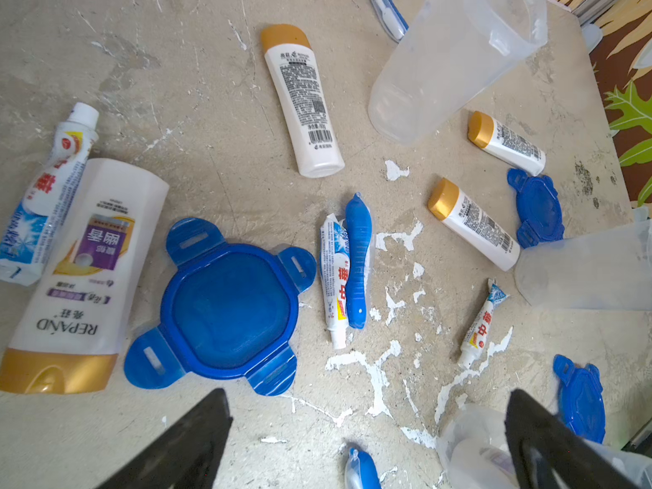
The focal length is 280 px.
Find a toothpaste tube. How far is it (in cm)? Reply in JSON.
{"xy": [474, 343], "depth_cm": 27.7}
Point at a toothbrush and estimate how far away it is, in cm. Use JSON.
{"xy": [357, 213], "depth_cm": 24.2}
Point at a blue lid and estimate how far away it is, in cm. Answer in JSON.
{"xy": [541, 225], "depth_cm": 37.8}
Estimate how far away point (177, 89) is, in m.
0.21
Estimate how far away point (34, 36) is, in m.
0.17
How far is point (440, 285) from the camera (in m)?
0.29
